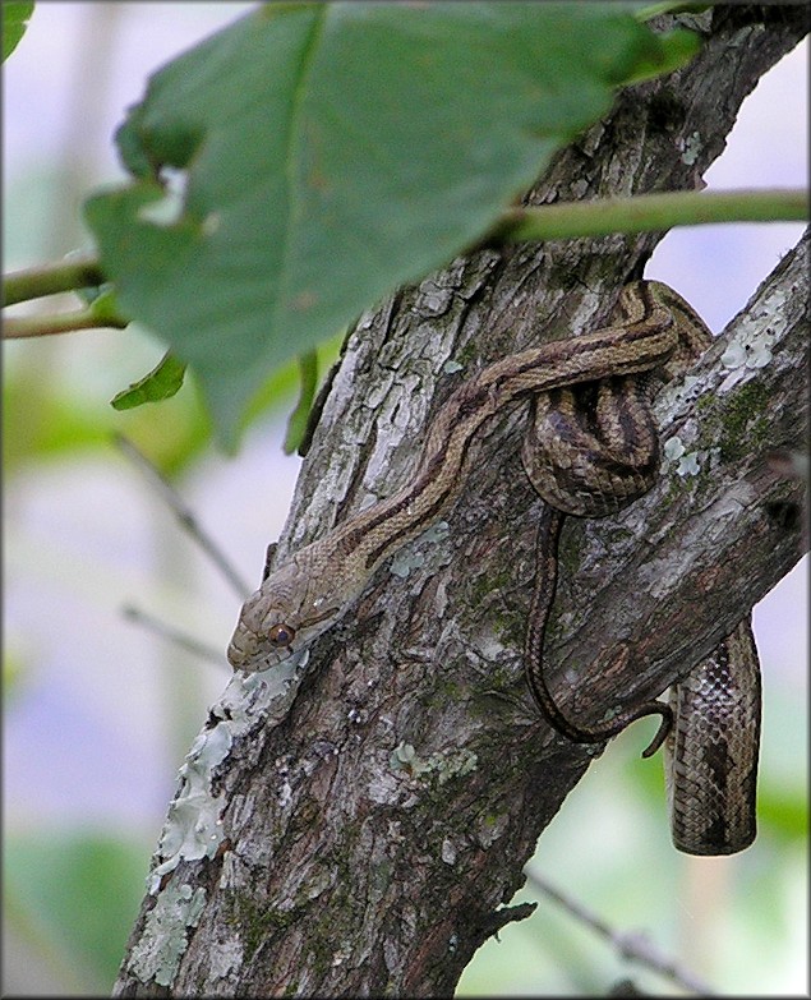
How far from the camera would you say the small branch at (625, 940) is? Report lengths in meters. Approx. 0.572 m
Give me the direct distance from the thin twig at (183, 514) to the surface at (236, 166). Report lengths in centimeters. Approx. 26.4 cm
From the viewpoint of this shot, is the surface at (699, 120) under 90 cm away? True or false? True
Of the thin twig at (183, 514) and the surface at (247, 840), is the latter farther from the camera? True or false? False
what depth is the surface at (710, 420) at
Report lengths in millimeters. Approx. 409 mm
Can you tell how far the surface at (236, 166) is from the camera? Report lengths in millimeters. Approx. 312 mm
